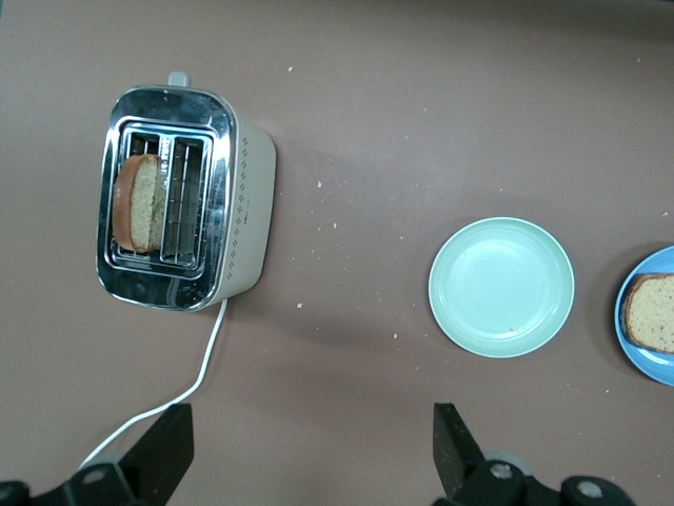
the spot at pixel column 618, row 313 z distance from camera: 55.9 centimetres
est. distance the spot at pixel column 403, row 407 to the spot at pixel column 413, row 472: 10.4 centimetres
the spot at pixel column 403, row 407 depth value: 61.7 centimetres
the spot at pixel column 457, row 325 depth estimate: 58.9 centimetres
real distance the spot at pixel column 457, row 325 to the spot at pixel column 265, row 259: 30.1 centimetres
depth at the spot at pixel column 401, row 343: 61.2 centimetres
the spot at pixel column 647, row 157 z-depth: 55.6 centimetres
distance camera to the spot at pixel column 413, row 472: 62.1 centimetres
